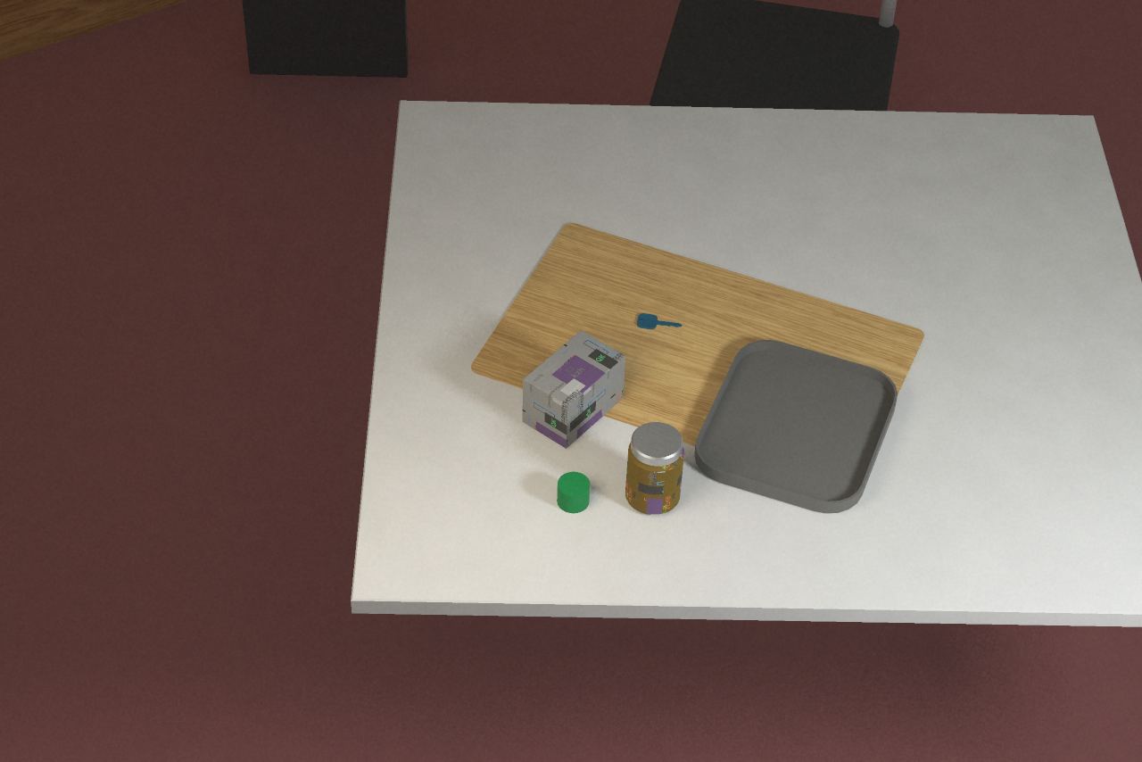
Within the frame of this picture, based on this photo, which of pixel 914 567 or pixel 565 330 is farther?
pixel 565 330

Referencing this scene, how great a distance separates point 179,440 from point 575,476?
152.2 centimetres

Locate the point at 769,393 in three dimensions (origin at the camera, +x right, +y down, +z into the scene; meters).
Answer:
(0.256, 0.016, 2.627)

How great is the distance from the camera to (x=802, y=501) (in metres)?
2.487

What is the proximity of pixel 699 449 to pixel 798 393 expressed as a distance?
17.8 cm

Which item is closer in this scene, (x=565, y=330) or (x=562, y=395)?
(x=562, y=395)

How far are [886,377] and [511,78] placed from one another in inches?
85.66

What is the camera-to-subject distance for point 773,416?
2.598 m

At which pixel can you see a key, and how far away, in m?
(652, 321), 2.715 m

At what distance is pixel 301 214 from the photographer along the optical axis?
427.3 cm

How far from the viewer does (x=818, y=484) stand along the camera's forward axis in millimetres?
2519

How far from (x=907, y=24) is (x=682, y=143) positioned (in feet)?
6.524

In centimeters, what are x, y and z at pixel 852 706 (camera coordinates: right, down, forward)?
(47.4, 54.8, 342.8)

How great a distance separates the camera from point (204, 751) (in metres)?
3.329

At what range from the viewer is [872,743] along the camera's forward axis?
3375mm

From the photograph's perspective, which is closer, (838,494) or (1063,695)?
(838,494)

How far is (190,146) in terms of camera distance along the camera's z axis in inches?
174.03

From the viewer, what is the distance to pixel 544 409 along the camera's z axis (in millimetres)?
2535

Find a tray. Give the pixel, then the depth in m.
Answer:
(797, 426), 2.587 m
